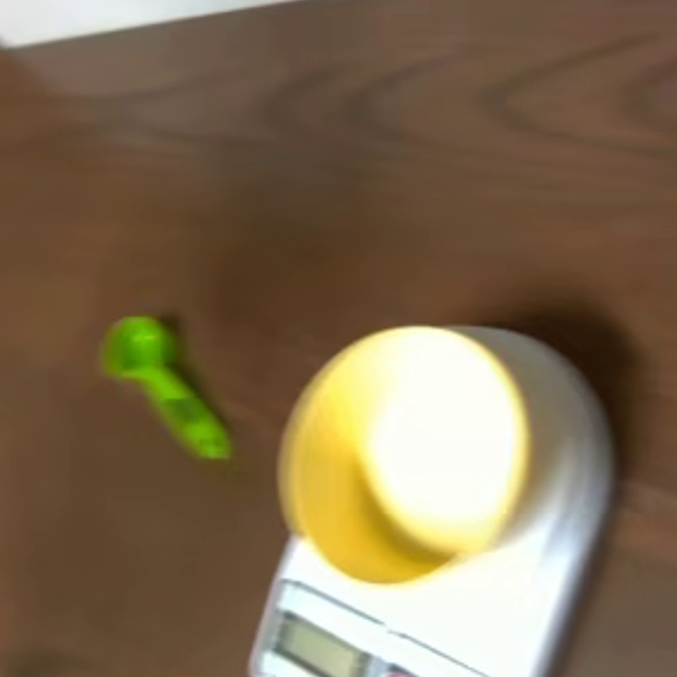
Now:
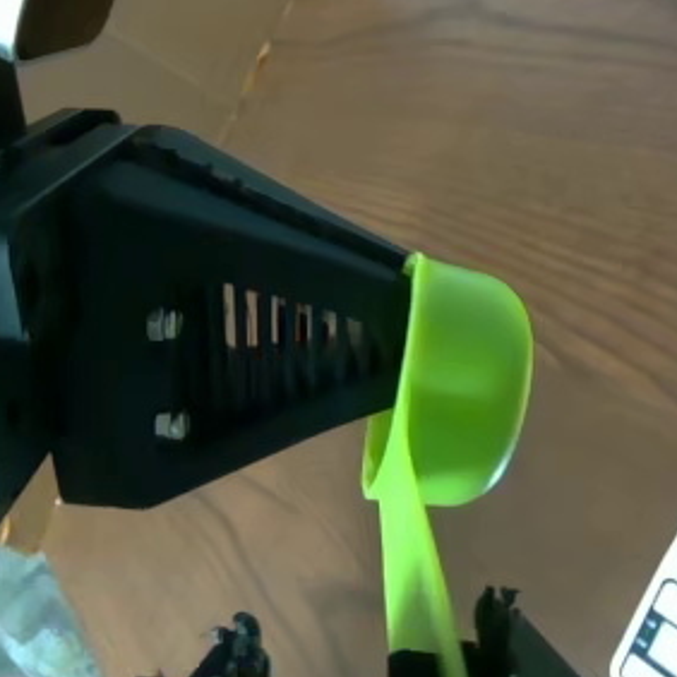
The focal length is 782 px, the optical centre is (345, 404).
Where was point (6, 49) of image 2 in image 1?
moved
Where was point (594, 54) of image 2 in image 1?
[228, 159]
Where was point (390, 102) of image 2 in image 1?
[68, 201]
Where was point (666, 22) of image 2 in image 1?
[277, 135]
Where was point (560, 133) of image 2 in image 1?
[205, 224]
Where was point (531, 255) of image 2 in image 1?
[187, 328]
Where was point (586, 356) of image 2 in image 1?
[232, 408]
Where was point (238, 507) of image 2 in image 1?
out of view
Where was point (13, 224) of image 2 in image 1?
moved
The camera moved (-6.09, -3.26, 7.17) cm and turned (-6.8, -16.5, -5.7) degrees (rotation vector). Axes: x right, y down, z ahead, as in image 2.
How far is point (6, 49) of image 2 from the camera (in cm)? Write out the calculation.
Match in image 1: it moved, so can't triangulate
Estimated depth ≈ 11.4 cm
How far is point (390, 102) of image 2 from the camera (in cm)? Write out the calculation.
Match in image 1: (68, 201)
Lens distortion: small
Corrected for the turn = (68, 201) rotated by (6.8, 16.5, 5.7) degrees = (323, 97)
Shift in x = 323 - 390 = -67 px
Pixels from centre = 323 - 345 = -22 px
Depth = (focal length × move right - pixels from centre × move ahead) / shift = (782 × (-6.09) - (-22) × 7.17) / (-67) = (-4762.38 - (-157.74)) / (-67) = -4604.64 / (-67) = 68.7 cm
